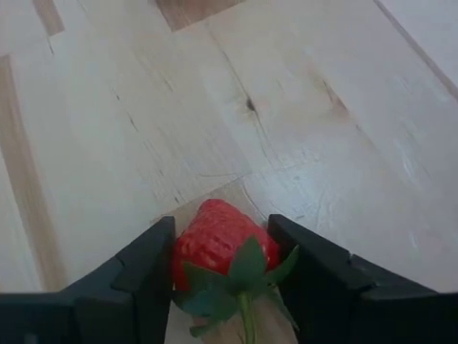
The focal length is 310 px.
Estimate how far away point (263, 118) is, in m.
0.125
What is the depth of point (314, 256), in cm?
7.3
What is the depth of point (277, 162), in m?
0.119
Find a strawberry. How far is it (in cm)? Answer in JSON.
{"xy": [226, 268], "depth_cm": 8.5}
